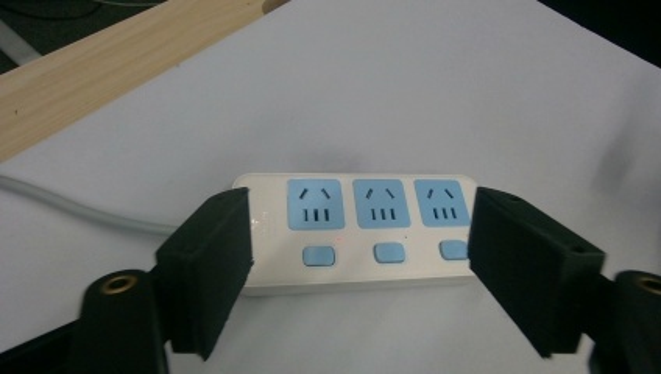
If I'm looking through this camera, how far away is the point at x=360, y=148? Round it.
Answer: ~27 cm
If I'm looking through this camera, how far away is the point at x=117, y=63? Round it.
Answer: ~30 cm
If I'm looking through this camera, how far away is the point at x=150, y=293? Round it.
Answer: ~6 cm
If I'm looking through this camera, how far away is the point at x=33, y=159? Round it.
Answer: ~22 cm
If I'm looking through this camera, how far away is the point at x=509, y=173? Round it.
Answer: ~28 cm
